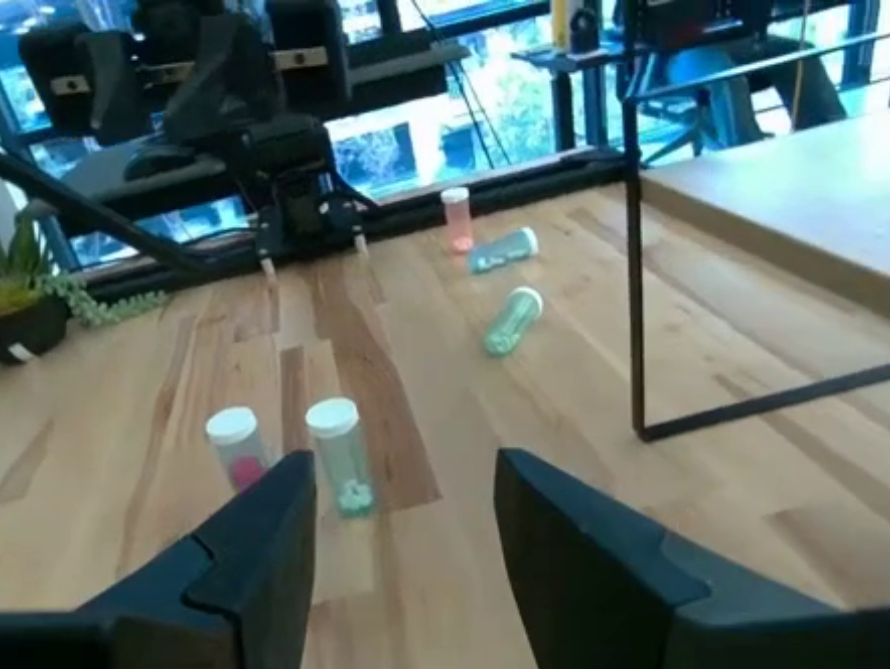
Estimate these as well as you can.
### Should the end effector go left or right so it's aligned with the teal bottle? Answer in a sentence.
To grasp the teal bottle, the jaws have to slide left.

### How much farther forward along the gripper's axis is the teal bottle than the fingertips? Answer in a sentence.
In the pointing direction, the distance still to close between the jaws and the teal bottle is 20 cm.

